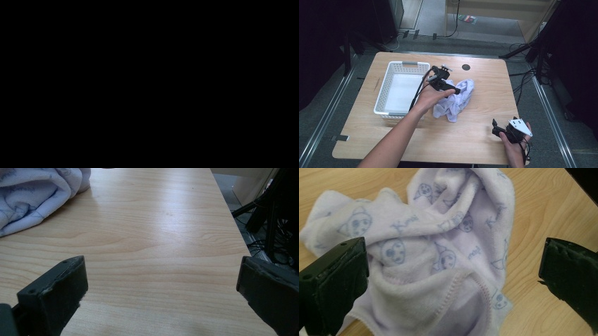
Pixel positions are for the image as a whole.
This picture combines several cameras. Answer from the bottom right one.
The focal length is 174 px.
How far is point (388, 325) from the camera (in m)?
0.148
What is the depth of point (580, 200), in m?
0.322
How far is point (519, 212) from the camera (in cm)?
27.8
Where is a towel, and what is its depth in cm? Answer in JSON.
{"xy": [434, 244], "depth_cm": 14.7}
